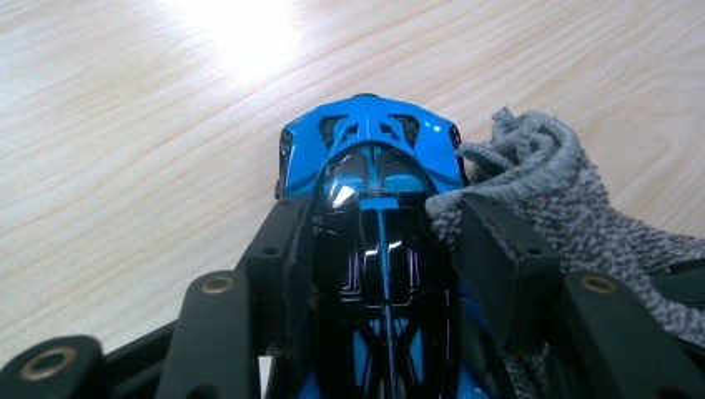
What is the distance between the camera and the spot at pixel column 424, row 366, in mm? Somewhere near 80 millimeters.
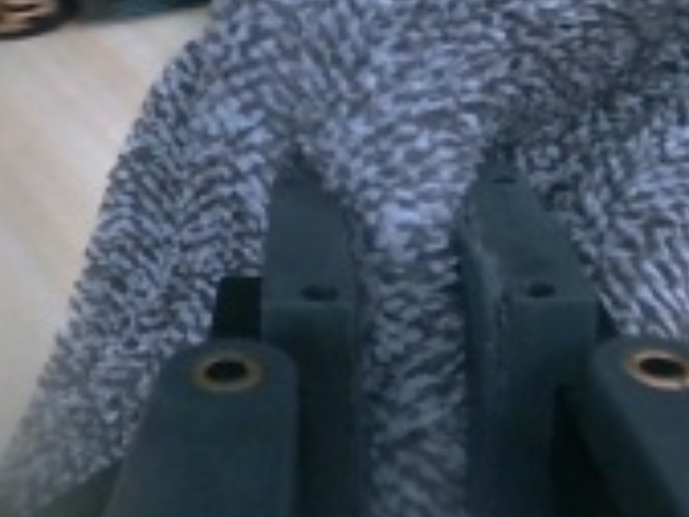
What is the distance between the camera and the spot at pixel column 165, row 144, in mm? Somewhere near 92 millimeters.
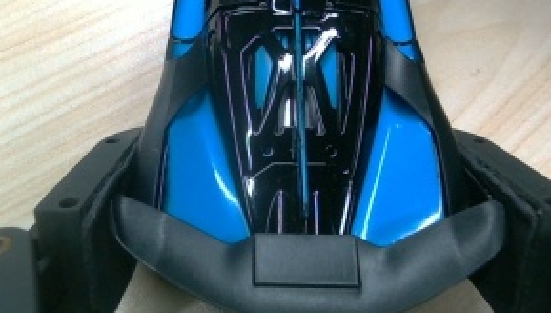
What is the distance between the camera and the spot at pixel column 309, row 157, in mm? Somewhere near 74 millimeters.
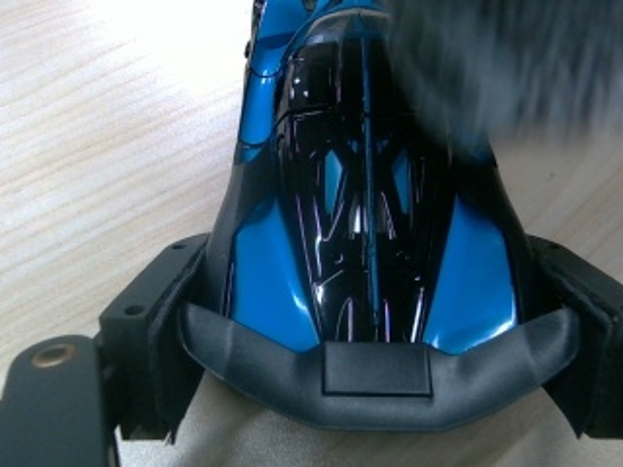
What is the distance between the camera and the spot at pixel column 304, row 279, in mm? Somewhere near 74 millimeters.
